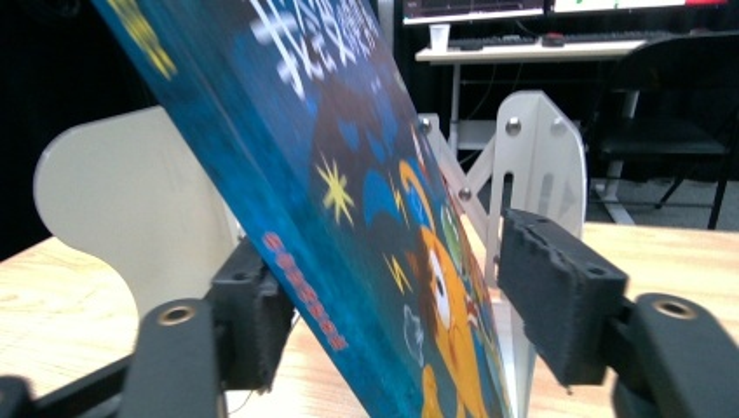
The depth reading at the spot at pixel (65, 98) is 118 cm.
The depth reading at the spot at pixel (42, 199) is 21 cm.
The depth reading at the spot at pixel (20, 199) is 111 cm.
